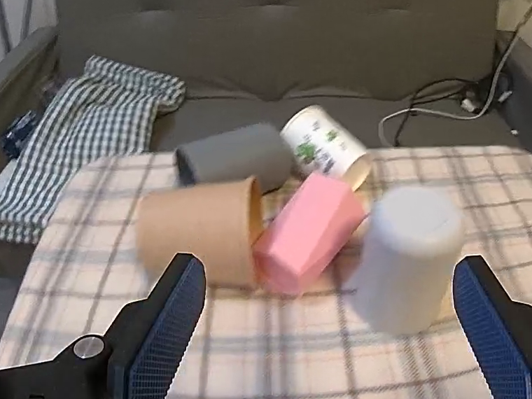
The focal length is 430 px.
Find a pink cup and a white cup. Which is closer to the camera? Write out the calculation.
Pink cup: at (295, 250), depth ≈ 31.7 cm
White cup: at (322, 145), depth ≈ 42.9 cm
Compare the depths: 31.7 < 42.9
Closer: pink cup
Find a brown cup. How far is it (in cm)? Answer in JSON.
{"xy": [213, 221], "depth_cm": 29.8}
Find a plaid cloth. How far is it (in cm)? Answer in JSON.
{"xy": [104, 110], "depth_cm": 83.3}
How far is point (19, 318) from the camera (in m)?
0.274
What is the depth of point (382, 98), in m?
1.097
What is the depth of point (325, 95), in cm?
108.0
